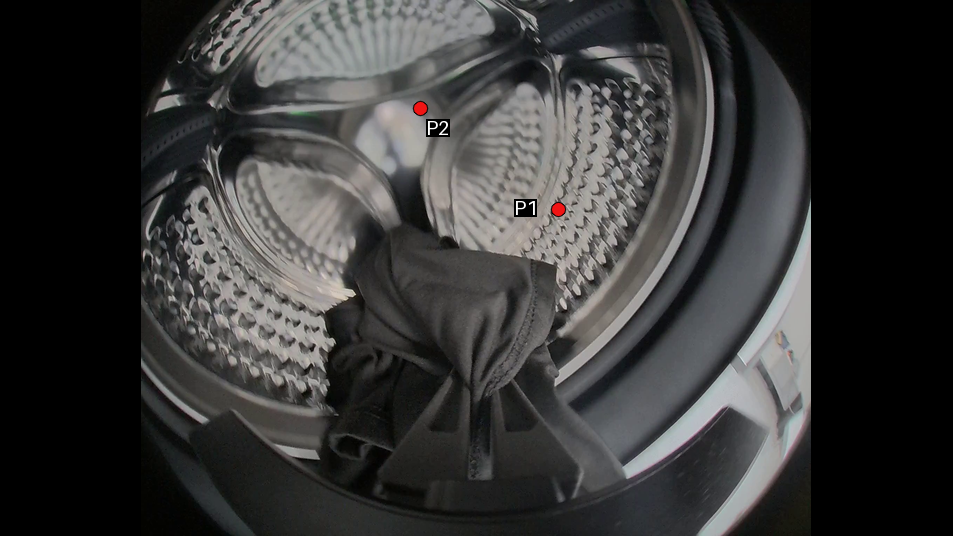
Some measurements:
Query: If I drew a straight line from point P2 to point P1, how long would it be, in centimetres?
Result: It's about 23.0 cm.
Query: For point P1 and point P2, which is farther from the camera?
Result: point P1
